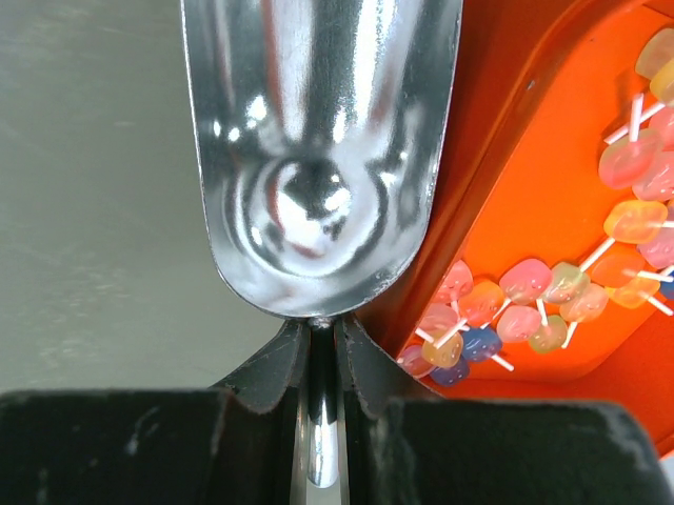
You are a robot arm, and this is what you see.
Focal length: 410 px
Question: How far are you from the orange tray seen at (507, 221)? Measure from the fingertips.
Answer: 3.4 inches

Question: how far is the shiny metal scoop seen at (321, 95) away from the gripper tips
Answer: 3.0 inches

